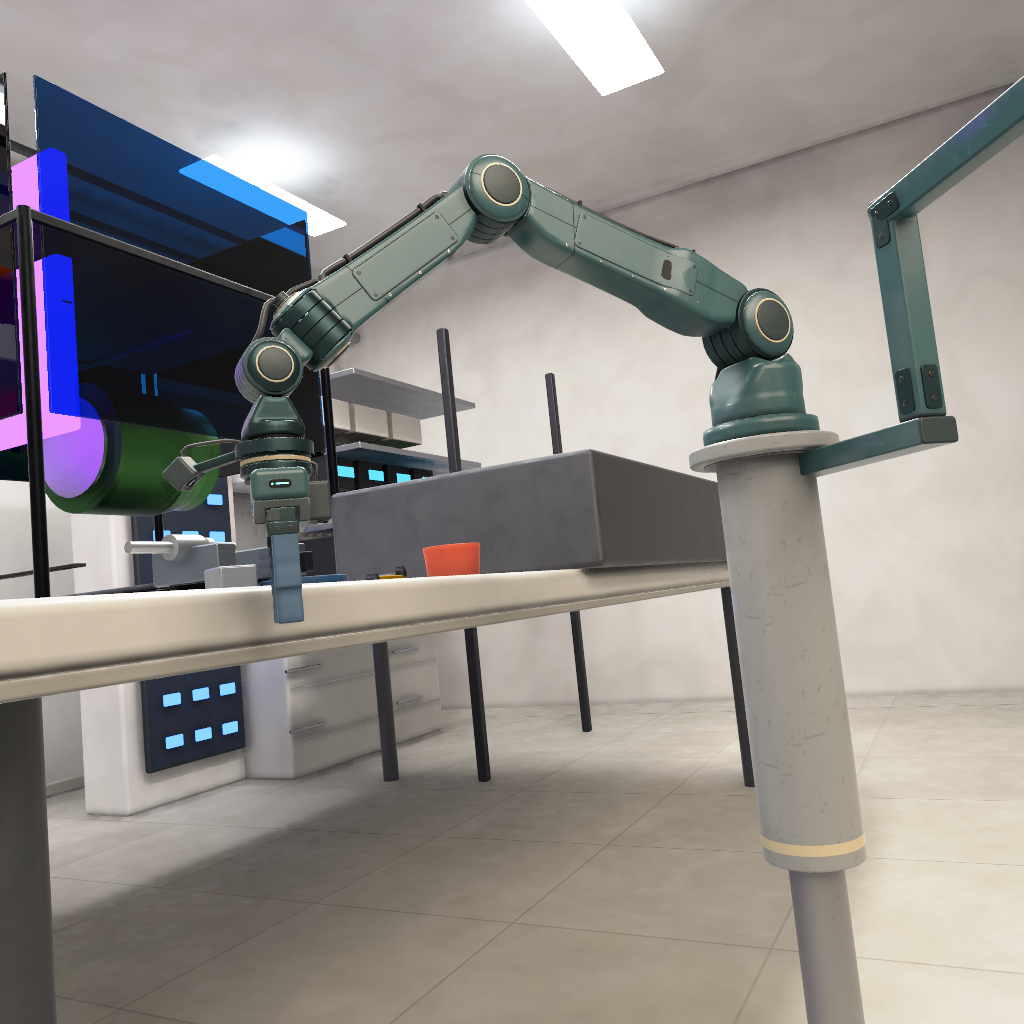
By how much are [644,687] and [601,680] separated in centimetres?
29.1

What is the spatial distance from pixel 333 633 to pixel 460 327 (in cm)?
540.2

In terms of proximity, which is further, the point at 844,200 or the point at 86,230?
the point at 844,200

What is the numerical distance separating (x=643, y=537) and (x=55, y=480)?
152.8cm

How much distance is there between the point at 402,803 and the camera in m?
3.355

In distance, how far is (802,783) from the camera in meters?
0.969

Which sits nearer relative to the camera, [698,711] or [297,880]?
[297,880]

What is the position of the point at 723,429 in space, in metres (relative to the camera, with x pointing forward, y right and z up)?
(1.020, 0.250, 0.098)

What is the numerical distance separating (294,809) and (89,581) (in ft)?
4.431

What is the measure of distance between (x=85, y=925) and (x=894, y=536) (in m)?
4.213

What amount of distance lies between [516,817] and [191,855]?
1.102 meters

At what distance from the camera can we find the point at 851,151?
496.9cm

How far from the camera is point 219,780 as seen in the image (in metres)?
4.029

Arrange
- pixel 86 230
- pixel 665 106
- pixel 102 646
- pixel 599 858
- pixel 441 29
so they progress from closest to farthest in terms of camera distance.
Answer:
pixel 102 646 < pixel 86 230 < pixel 599 858 < pixel 441 29 < pixel 665 106

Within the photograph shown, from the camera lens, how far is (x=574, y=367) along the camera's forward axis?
18.824 feet

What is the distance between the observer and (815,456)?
97.5cm

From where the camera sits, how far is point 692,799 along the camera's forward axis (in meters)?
2.980

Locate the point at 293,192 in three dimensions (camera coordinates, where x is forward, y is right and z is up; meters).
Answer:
(5.008, -1.269, 1.855)

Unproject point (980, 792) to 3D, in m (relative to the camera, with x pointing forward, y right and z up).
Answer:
(2.715, 1.475, -0.883)

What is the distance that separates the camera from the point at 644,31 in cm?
386.0

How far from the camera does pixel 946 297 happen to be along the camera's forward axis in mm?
4710

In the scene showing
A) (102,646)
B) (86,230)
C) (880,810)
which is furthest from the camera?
(880,810)

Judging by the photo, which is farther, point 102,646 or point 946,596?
point 946,596
